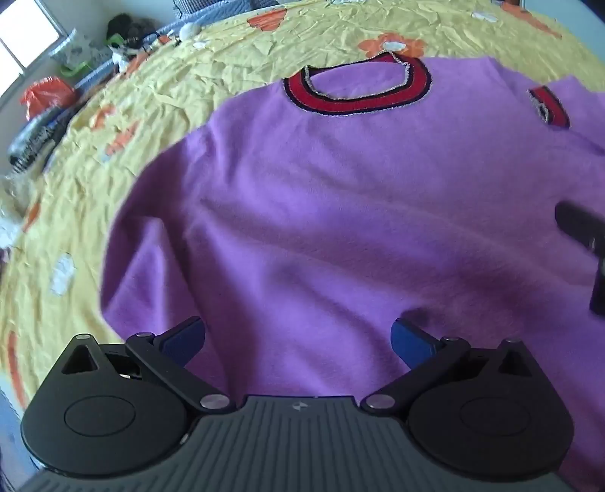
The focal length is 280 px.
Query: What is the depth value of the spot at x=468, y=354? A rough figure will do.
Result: approx. 0.08 m
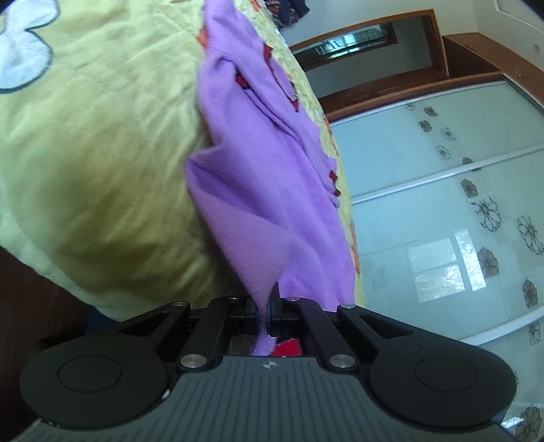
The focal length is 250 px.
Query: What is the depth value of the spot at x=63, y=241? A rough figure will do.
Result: approx. 0.09 m
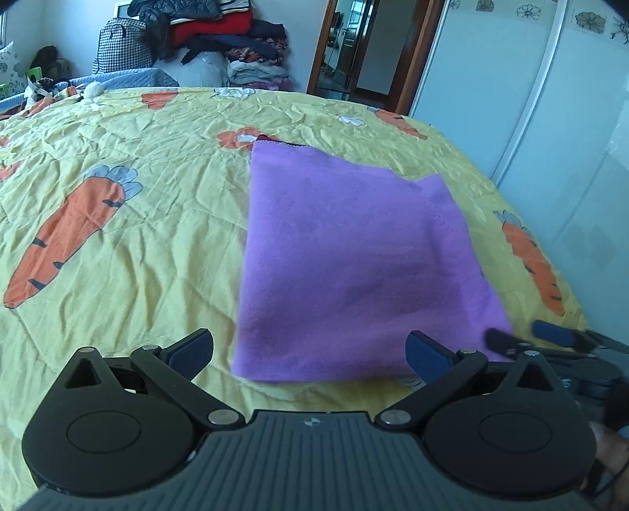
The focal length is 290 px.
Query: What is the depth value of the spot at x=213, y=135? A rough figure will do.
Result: approx. 0.41 m
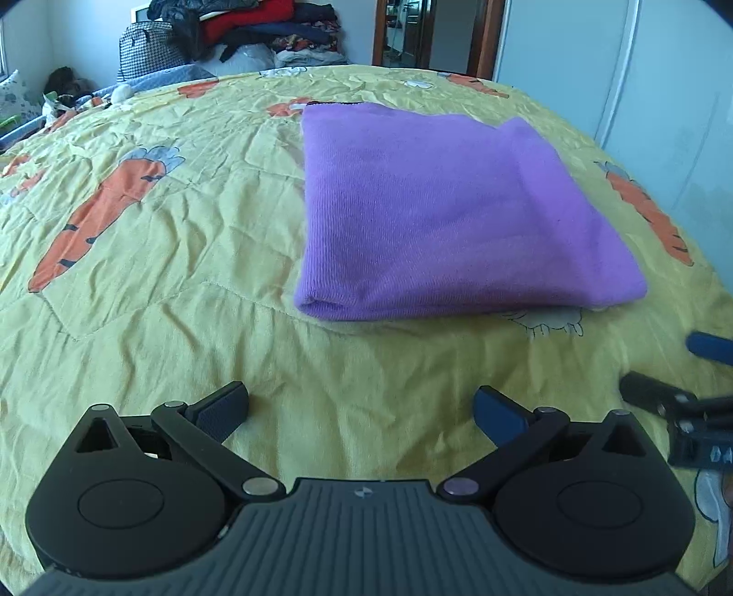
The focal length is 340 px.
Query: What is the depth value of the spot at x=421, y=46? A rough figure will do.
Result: approx. 3.13 m
